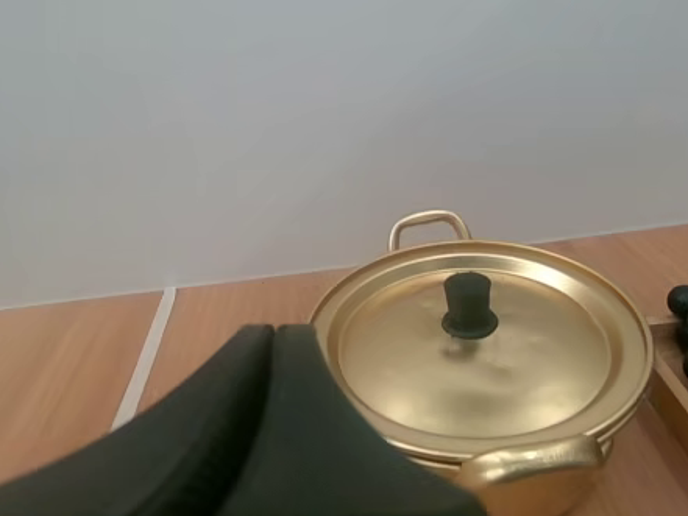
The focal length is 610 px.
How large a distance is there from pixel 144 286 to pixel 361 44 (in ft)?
0.904

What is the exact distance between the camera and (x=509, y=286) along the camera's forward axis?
0.341 metres

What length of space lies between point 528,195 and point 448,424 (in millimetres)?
291

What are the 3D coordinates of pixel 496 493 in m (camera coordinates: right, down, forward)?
(0.063, 0.097, 0.257)

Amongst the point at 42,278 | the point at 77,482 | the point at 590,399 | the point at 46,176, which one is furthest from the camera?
the point at 42,278

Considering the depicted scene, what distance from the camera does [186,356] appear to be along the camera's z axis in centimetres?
44.3

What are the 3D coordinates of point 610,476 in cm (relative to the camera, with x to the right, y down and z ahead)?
(13.5, 11.0, 31.3)

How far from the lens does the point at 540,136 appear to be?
18.73 inches

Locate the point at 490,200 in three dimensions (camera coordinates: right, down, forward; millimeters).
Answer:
(122, -48, 503)

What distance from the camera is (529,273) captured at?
1.162 feet

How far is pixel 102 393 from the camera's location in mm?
417

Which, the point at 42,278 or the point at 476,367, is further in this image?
the point at 42,278

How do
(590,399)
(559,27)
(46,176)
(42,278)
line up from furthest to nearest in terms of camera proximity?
1. (42,278)
2. (46,176)
3. (559,27)
4. (590,399)

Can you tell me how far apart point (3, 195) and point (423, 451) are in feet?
1.321

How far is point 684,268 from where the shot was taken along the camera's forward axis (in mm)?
461

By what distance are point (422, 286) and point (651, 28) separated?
0.276m

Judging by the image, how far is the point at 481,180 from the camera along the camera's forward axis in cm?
49.3

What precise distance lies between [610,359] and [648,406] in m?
0.089

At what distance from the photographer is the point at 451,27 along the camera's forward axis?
43.0cm

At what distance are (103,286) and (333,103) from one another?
25.5 centimetres

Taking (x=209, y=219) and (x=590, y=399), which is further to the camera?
(x=209, y=219)

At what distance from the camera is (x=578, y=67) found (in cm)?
44.9
